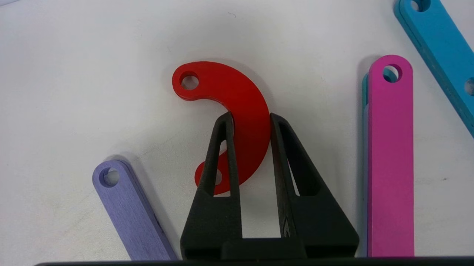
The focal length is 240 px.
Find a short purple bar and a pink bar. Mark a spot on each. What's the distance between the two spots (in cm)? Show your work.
Short purple bar: pixel (129, 218), depth ≈ 11.9 cm
Pink bar: pixel (391, 158), depth ≈ 11.4 cm
Gap in the image plane ≈ 13.2 cm
Depth gap = 11.9 - 11.4 = 0.5 cm
Total distance = sqrt(gap in the image plane^2 + depth gap^2) = sqrt(13.2^2 + 0.5^2) = 13.2 cm
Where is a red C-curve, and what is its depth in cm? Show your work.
Location: (237, 89)
Edge pixels: (196, 61), (263, 157)
Size in the image = sqrt((263 - 196)^2 + (157 - 61)^2) = 117 px
True size ≈ 5.9 cm
Distance from the camera = focal length * true size / size in the image = 240 * 5.9 / 117 = 12.1 cm
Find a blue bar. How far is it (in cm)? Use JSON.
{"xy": [437, 47], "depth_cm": 12.0}
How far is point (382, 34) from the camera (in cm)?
12.8
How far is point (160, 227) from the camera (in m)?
0.125
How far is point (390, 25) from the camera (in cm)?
12.8
